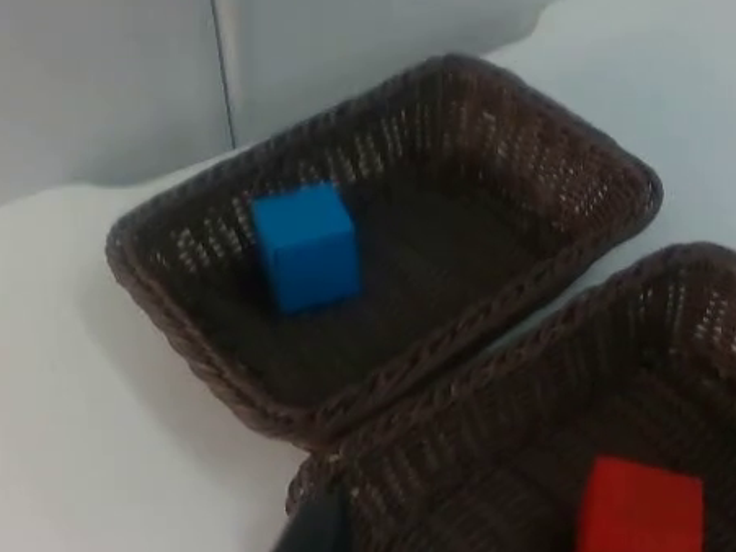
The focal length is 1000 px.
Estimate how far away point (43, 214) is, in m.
0.683
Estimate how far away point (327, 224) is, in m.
0.570
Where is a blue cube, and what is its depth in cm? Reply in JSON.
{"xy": [304, 227], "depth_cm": 57.0}
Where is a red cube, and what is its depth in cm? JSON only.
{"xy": [640, 521], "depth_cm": 45.4}
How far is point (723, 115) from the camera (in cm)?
74.5
